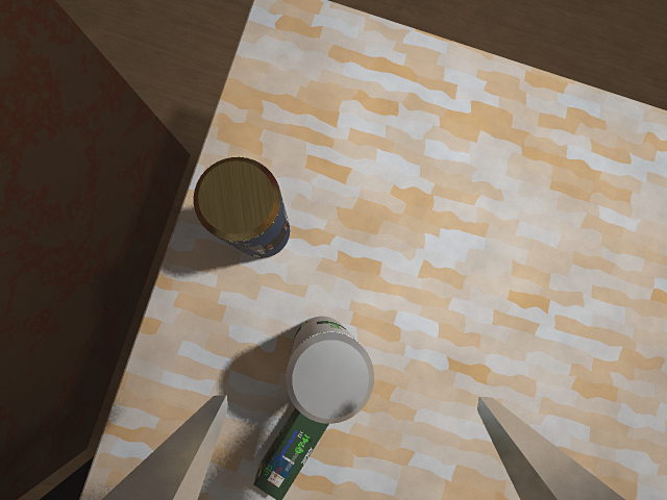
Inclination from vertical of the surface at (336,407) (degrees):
90
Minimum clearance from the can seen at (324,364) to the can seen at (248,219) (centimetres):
6.9
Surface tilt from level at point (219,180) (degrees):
0
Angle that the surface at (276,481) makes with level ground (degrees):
0
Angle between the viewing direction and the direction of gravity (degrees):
7
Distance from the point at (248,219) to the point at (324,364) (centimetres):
9.7
